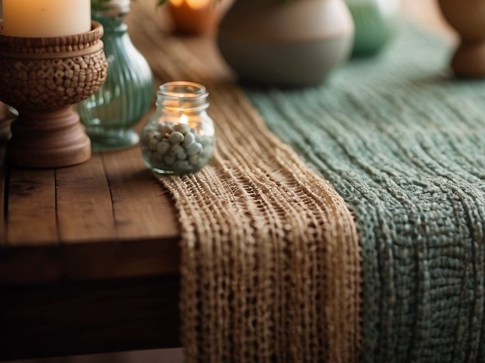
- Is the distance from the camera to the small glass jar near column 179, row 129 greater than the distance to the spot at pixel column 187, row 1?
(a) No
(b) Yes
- a
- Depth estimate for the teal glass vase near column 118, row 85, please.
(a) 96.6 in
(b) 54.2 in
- b
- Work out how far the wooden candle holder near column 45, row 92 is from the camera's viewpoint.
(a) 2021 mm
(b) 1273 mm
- b
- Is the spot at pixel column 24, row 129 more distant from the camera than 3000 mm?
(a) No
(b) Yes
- a
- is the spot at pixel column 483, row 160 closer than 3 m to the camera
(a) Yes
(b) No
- a
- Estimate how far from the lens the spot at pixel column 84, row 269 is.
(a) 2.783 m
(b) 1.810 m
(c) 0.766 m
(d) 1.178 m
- d
